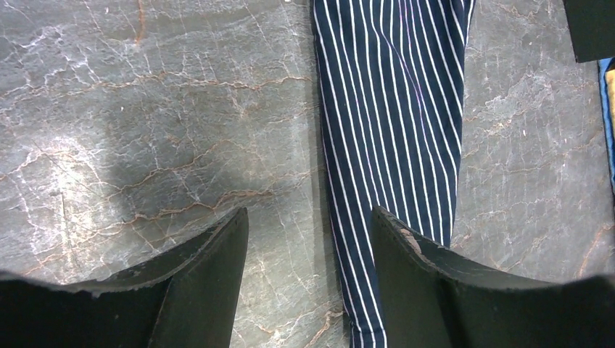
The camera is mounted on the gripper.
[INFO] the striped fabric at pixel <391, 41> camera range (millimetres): 182
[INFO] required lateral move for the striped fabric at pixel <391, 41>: right
